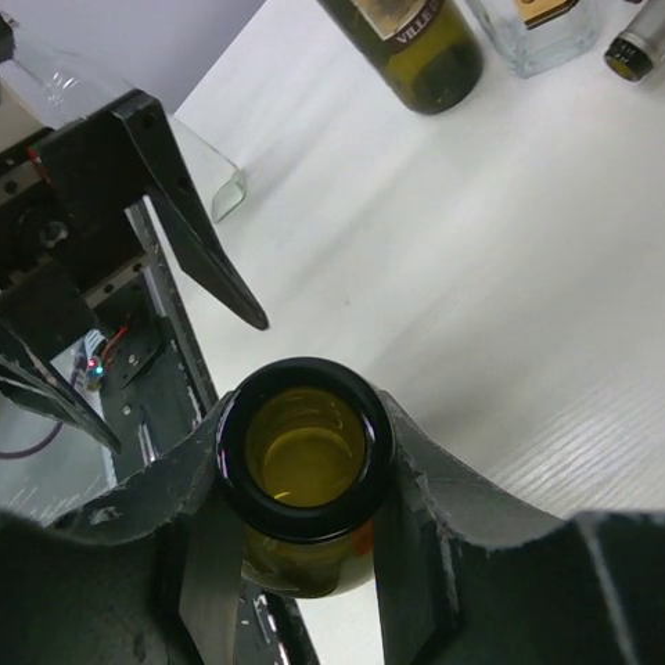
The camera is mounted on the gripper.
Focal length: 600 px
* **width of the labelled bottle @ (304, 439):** 1.0 inches
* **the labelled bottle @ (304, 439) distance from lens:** 4.8 inches
